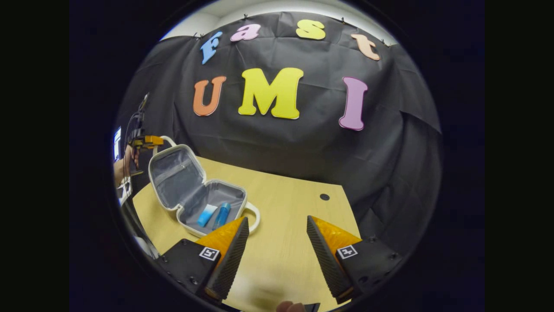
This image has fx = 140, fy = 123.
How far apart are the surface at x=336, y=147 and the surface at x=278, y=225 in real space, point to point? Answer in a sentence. The actual distance between the surface at x=336, y=147 and the surface at x=278, y=225 is close to 22.5 inches.
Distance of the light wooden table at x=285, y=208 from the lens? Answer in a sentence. Seen from the camera, the light wooden table at x=285, y=208 lies at a depth of 23.0 inches.
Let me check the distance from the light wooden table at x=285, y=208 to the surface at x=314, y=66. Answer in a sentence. The straight-line distance between the light wooden table at x=285, y=208 and the surface at x=314, y=66 is 33.8 inches.
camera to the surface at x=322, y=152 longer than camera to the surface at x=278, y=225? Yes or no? yes
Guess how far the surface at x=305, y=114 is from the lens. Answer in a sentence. The estimated depth of the surface at x=305, y=114 from the camera is 28.2 inches.
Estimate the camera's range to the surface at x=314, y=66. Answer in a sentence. Measured from the camera, the surface at x=314, y=66 is 22.9 inches away.
